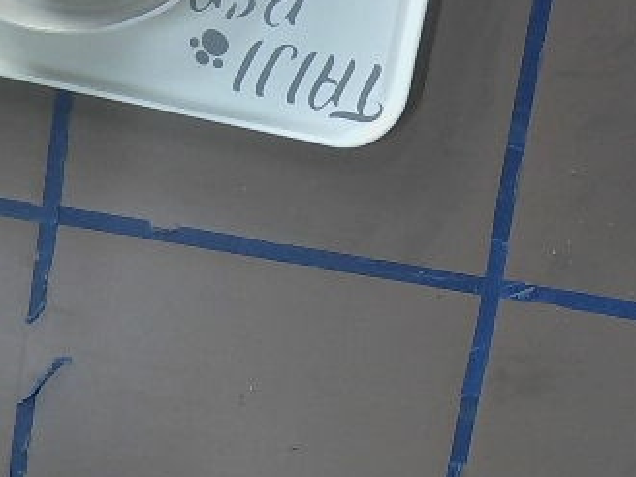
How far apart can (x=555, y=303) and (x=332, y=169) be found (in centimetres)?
14.1

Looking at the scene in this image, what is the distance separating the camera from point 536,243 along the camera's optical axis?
0.48m

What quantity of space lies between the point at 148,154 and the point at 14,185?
7.4 cm

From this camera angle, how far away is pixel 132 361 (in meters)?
0.50

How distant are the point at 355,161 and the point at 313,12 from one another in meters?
0.08

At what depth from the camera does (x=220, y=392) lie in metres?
0.50

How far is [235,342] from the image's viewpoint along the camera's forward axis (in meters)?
0.50

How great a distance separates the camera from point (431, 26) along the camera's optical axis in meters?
0.48

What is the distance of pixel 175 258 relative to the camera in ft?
1.63

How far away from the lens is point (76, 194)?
1.646 ft

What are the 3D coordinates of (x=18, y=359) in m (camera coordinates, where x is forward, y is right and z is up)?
(0.507, -0.163, -0.067)

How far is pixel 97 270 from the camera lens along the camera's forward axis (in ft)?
1.64

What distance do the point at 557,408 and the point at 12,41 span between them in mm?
353

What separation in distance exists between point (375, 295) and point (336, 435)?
0.08m

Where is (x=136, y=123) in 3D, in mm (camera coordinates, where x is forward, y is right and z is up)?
(498, -96, 61)

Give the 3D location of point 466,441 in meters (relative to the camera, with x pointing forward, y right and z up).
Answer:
(0.490, 0.082, -0.113)

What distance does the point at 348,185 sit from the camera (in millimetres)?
488

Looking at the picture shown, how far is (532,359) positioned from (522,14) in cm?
18.4
